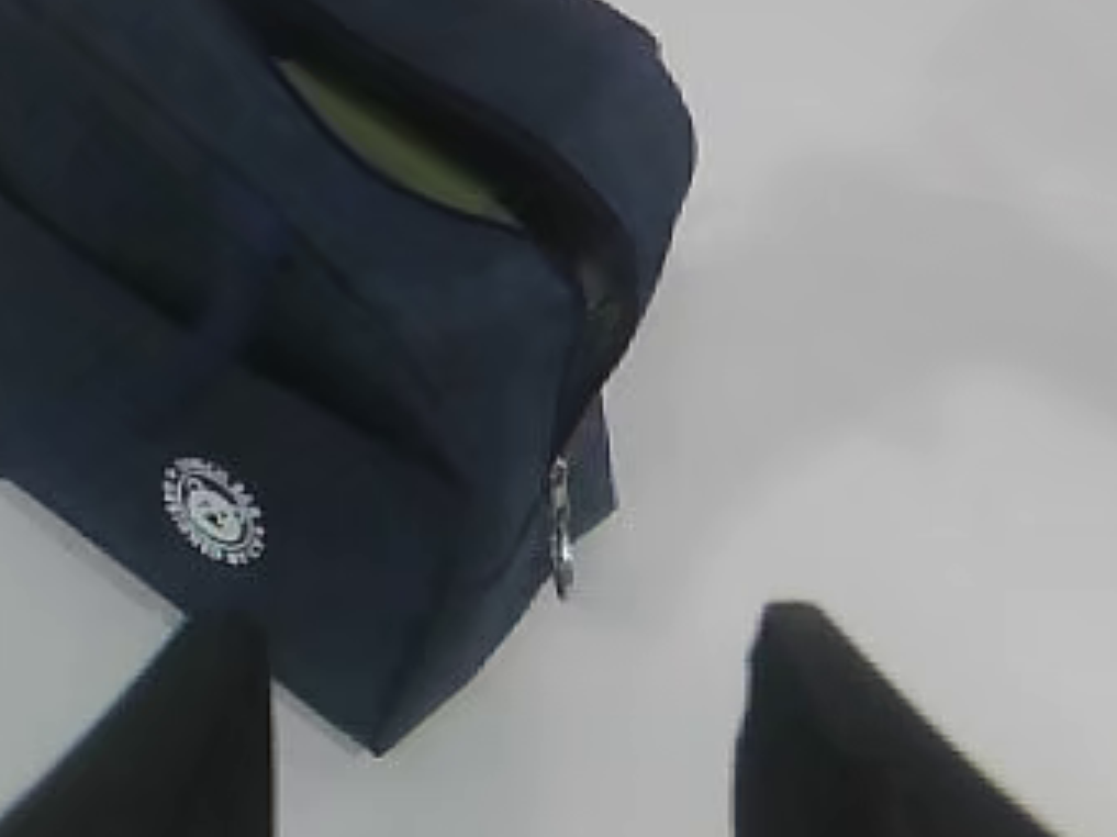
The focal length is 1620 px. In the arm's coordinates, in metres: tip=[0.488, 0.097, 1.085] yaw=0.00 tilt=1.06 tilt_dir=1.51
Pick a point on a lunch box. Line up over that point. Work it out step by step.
Lunch box: at (397, 140)
Spot straight below the gripper: below the picture
Offset right in the picture ≈ -0.003 m
Offset up in the picture ≈ 0.225 m
Picture right, in the arm's axes = (cos(yaw), sin(yaw)) = (cos(0.00), sin(0.00)) = (1.000, 0.000)
Picture up, in the arm's axes = (-sin(yaw), cos(yaw)) = (0.000, 1.000)
Move = offset right * picture right + offset up * picture up = -0.003 * (1.000, 0.000) + 0.225 * (0.000, 1.000) = (-0.003, 0.225) m
Target = tip + move = (0.488, 0.097) + (-0.003, 0.225) = (0.485, 0.322) m
Length of the move = sqrt((-0.003)^2 + 0.225^2) = 0.225 m
Already lined up (within 0.02 m)? 0.225 >= 0.02, so no
